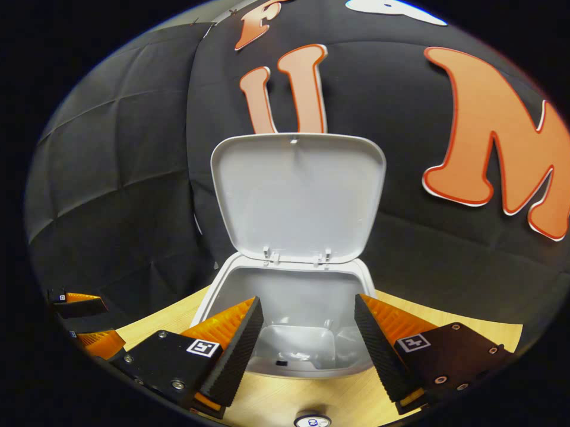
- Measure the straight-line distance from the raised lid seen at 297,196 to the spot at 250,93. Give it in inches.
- 15.8 inches.
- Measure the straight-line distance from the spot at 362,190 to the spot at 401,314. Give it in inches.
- 5.9 inches.
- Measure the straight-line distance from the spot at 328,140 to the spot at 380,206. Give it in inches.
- 8.5 inches.
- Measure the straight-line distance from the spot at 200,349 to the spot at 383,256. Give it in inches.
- 15.6 inches.
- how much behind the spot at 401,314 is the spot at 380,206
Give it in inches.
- 8.9 inches.
